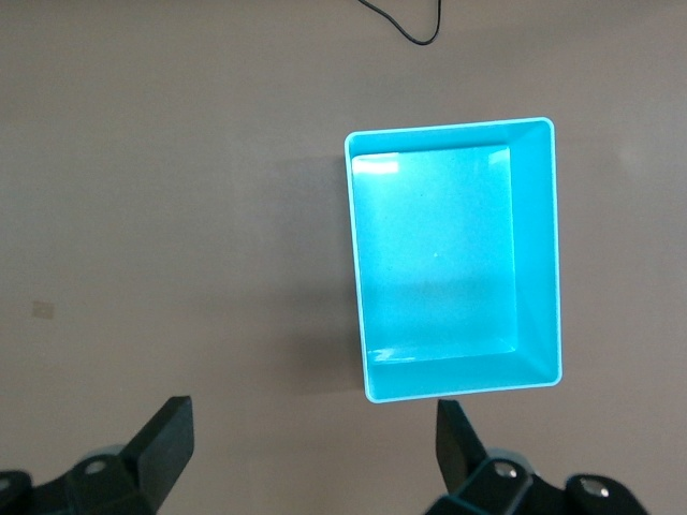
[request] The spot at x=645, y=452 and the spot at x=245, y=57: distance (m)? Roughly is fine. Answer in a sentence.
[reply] The distance from the spot at x=645, y=452 to the spot at x=245, y=57 is 0.81 m.
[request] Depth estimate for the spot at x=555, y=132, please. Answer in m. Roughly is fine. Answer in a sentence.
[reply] The distance between the camera and the spot at x=555, y=132 comes out to 0.57 m.
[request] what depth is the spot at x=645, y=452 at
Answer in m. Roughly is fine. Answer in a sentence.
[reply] The z-distance from the camera to the spot at x=645, y=452 is 0.61 m.
